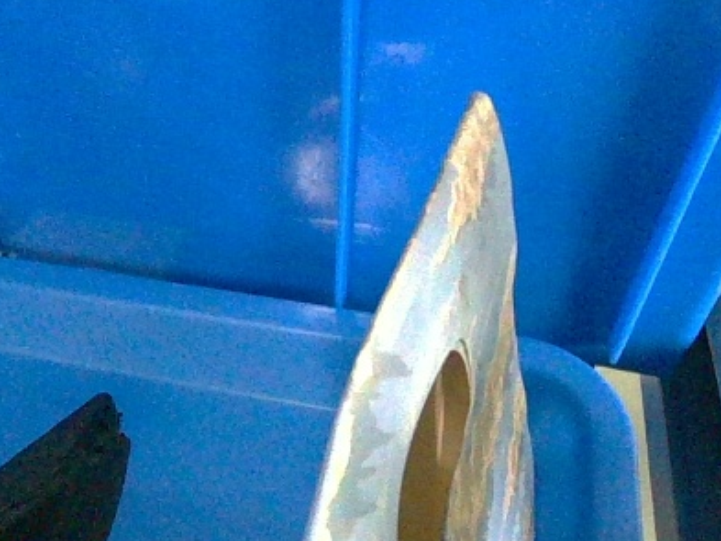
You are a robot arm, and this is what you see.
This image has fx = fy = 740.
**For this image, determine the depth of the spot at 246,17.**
roughly 19.1 cm

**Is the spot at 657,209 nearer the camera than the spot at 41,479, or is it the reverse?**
the spot at 41,479

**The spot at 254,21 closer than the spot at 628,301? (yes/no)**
yes

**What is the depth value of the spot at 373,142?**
roughly 21.1 cm

